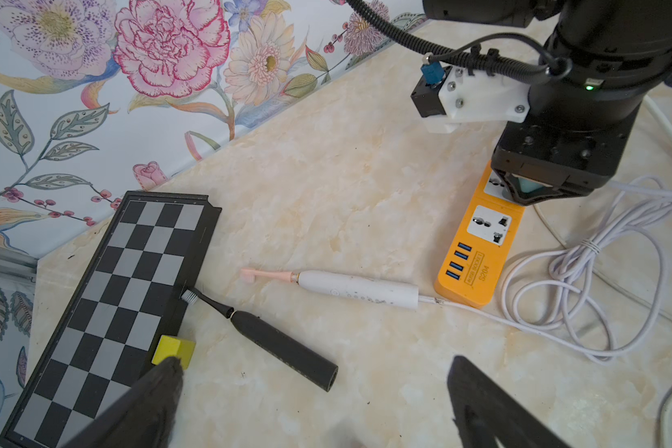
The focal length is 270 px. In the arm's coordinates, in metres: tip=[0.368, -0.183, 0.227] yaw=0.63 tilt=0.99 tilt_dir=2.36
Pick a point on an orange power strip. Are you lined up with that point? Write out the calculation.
Orange power strip: at (472, 266)
Spot straight below the gripper: (368, 377)
Offset right in the picture ≈ 0.114 m
Offset up in the picture ≈ 0.088 m
Picture right, in the arm's axes = (cos(yaw), sin(yaw)) = (cos(0.63), sin(0.63)) = (0.808, 0.589)
Picture up, in the arm's axes = (-sin(yaw), cos(yaw)) = (-0.589, 0.808)
Move = offset right * picture right + offset up * picture up = 0.114 * (0.808, 0.589) + 0.088 * (-0.589, 0.808) = (0.040, 0.138) m
Goal = tip + move = (0.368, -0.183) + (0.040, 0.138) = (0.408, -0.045) m
Distance to move = sqrt(0.040^2 + 0.138^2) = 0.144 m
Lined up (within 0.02 m)? 0.144 >= 0.02, so no
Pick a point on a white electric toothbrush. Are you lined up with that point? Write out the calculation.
White electric toothbrush: at (378, 291)
Spot straight below the gripper: (368, 377)
Offset right in the picture ≈ 0.020 m
Offset up in the picture ≈ 0.075 m
Picture right, in the arm's axes = (cos(yaw), sin(yaw)) = (cos(0.63), sin(0.63)) = (0.808, 0.589)
Picture up, in the arm's axes = (-sin(yaw), cos(yaw)) = (-0.589, 0.808)
Move = offset right * picture right + offset up * picture up = 0.020 * (0.808, 0.589) + 0.075 * (-0.589, 0.808) = (-0.028, 0.072) m
Goal = tip + move = (0.368, -0.183) + (-0.028, 0.072) = (0.340, -0.111) m
Distance to move = sqrt((-0.028)^2 + 0.072^2) = 0.077 m
Lined up (within 0.02 m)? 0.077 >= 0.02, so no
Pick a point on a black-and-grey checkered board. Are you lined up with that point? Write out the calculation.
Black-and-grey checkered board: at (99, 357)
Spot straight below the gripper: (368, 377)
Offset right in the picture ≈ -0.310 m
Offset up in the picture ≈ 0.022 m
Picture right, in the arm's axes = (cos(yaw), sin(yaw)) = (cos(0.63), sin(0.63)) = (0.808, 0.589)
Picture up, in the arm's axes = (-sin(yaw), cos(yaw)) = (-0.589, 0.808)
Move = offset right * picture right + offset up * picture up = -0.310 * (0.808, 0.589) + 0.022 * (-0.589, 0.808) = (-0.263, -0.165) m
Goal = tip + move = (0.368, -0.183) + (-0.263, -0.165) = (0.105, -0.348) m
Distance to move = sqrt((-0.263)^2 + (-0.165)^2) = 0.310 m
Lined up (within 0.02 m)? 0.310 >= 0.02, so no
